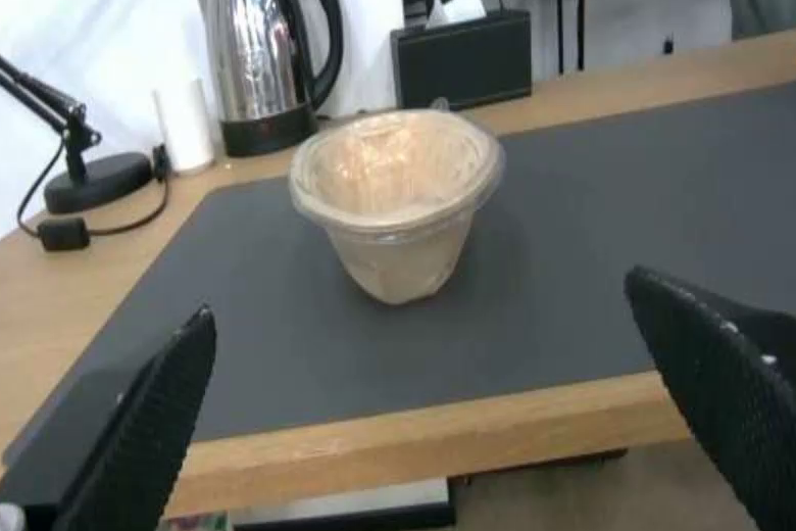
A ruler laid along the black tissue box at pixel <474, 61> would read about 20.0 cm.
